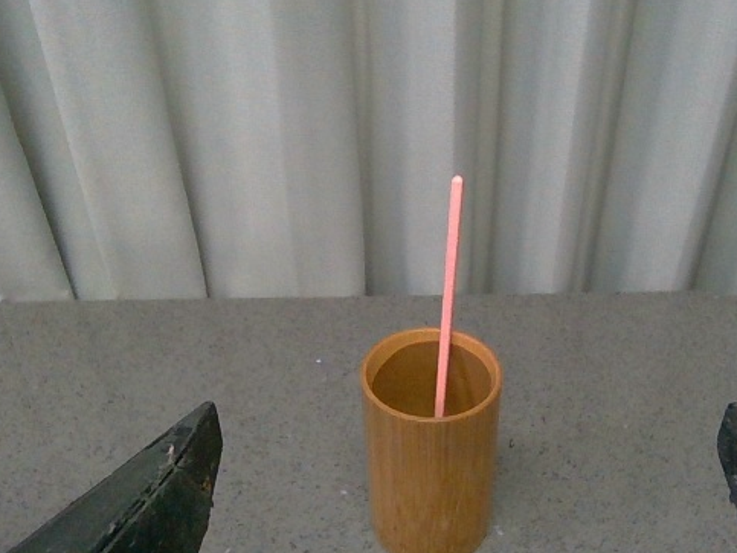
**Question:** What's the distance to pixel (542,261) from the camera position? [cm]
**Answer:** 64.0

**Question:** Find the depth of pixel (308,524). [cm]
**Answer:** 40.7

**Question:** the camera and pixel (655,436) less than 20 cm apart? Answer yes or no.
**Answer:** no

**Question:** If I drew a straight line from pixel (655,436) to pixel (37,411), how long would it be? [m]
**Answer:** 0.502

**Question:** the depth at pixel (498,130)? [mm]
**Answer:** 600

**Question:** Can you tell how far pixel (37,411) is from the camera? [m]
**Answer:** 0.518

